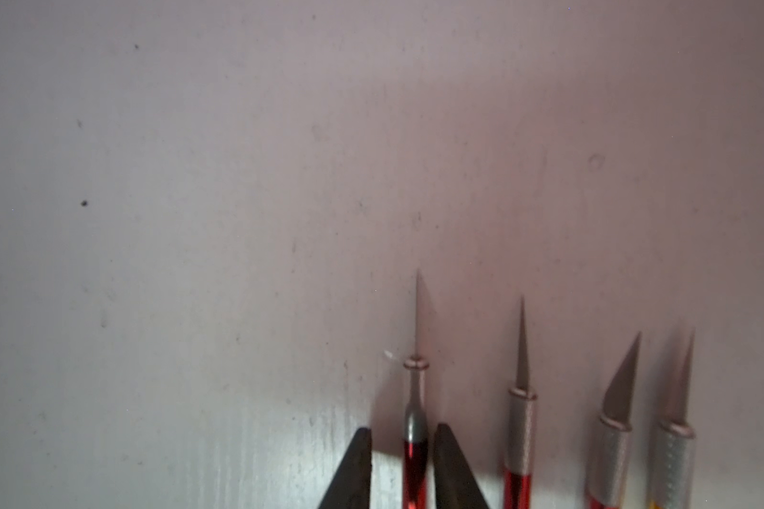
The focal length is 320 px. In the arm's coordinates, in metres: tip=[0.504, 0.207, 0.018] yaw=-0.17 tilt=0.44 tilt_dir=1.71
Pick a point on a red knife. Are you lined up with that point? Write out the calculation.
Red knife: at (414, 466)
Spot straight below the gripper: (407, 439)
Gap right in the picture ≈ 0.002 m
Gap up in the picture ≈ -0.008 m
Picture right, in the arm's axes = (cos(yaw), sin(yaw)) = (cos(-0.17), sin(-0.17)) = (0.986, -0.169)
Picture up, in the arm's axes = (-sin(yaw), cos(yaw)) = (0.169, 0.986)
Move = gap right × picture right + gap up × picture up = 0.002 × (0.986, -0.169) + (-0.008) × (0.169, 0.986) = (0.001, -0.008) m
Target = tip + move = (0.504, 0.207) + (0.001, -0.008) = (0.505, 0.199) m
Length of the move = √(0.001² + (-0.008)²) = 0.008 m
Lined up (within 0.02 m)? 0.008 < 0.02, so yes
